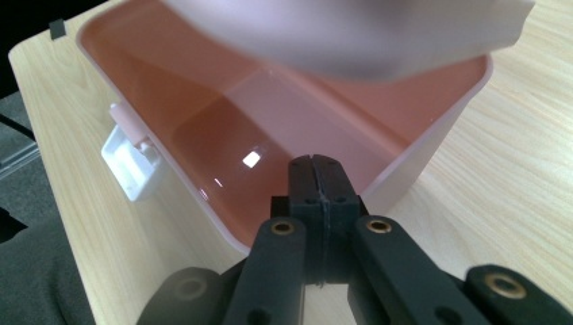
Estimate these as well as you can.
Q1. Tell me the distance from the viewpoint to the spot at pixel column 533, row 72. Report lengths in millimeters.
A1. Approximately 292 millimeters.

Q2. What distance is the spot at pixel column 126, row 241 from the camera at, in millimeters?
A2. Approximately 251 millimeters.

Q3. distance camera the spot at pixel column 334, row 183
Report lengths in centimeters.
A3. Approximately 9.0 centimeters.

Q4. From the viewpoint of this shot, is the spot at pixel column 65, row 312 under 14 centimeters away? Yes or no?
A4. No.

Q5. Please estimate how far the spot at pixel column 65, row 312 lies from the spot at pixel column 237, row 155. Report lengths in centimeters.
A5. Approximately 24.5 centimeters.

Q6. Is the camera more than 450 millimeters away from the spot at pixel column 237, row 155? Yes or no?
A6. No.

